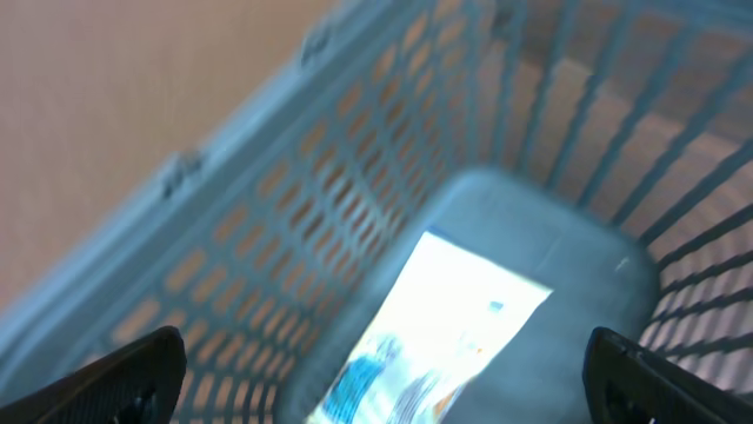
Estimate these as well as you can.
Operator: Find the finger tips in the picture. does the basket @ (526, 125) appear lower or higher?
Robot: Higher
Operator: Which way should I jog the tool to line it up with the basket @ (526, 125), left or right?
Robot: Right
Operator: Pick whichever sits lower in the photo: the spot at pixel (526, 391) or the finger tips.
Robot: The spot at pixel (526, 391)
